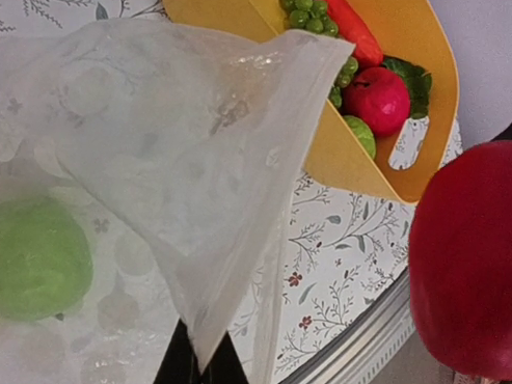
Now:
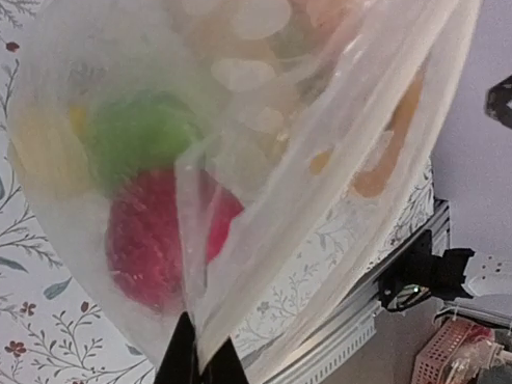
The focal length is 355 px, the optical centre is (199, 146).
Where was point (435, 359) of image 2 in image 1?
hidden
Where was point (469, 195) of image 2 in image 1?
hidden
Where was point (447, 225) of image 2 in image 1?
hidden
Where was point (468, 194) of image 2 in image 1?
hidden
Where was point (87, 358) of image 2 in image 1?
out of view
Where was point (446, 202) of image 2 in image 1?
hidden
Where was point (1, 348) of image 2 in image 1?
out of view
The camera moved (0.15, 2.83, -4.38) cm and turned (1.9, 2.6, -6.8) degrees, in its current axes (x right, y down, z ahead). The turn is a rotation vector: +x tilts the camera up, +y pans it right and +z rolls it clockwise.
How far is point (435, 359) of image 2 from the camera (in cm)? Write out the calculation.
Same point in image 1: hidden, so can't triangulate
Depth by eye ~ 59.1 cm
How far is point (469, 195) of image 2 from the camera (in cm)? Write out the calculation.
Same point in image 1: hidden, so can't triangulate
Depth by eye ~ 62.3 cm
